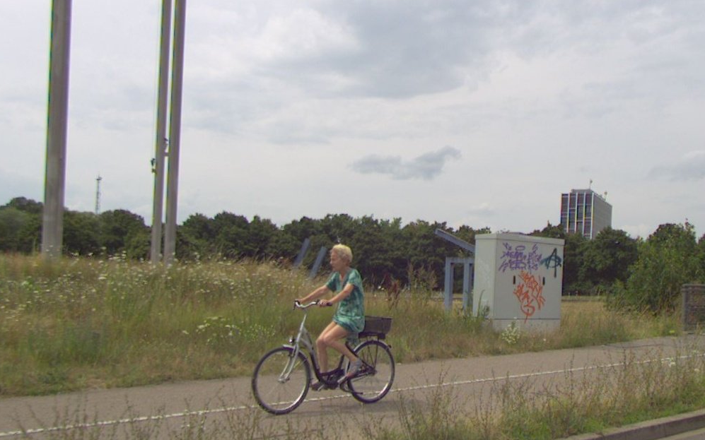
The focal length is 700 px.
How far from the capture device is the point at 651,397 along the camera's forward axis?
24.6 feet

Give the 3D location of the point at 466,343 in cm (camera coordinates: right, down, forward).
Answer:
(192, 200, 1156)

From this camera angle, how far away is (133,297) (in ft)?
38.4

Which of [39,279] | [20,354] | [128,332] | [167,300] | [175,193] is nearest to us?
[20,354]

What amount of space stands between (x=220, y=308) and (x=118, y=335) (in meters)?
1.95

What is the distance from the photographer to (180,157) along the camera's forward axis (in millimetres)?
18370

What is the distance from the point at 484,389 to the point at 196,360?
354cm

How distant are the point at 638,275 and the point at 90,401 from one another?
56.3 feet

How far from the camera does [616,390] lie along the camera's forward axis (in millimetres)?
6872

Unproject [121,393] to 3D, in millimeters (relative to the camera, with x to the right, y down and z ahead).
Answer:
(-2457, 1795, 7539)

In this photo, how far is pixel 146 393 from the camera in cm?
754

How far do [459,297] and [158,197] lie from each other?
1022 centimetres

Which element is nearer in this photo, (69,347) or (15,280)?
(69,347)

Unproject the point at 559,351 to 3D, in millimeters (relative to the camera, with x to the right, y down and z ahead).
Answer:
(3579, 2186, 11786)

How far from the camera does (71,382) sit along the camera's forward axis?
7869 mm

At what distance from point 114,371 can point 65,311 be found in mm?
4099

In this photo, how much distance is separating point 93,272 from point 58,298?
9.79 feet

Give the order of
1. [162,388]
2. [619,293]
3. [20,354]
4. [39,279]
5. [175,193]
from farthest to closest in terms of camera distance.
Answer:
[619,293], [175,193], [39,279], [20,354], [162,388]

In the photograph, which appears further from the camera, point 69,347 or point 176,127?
point 176,127

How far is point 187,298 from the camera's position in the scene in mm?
12329

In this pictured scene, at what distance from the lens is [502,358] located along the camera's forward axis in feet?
35.5

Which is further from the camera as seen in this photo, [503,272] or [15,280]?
[503,272]

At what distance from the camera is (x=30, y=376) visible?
802 cm
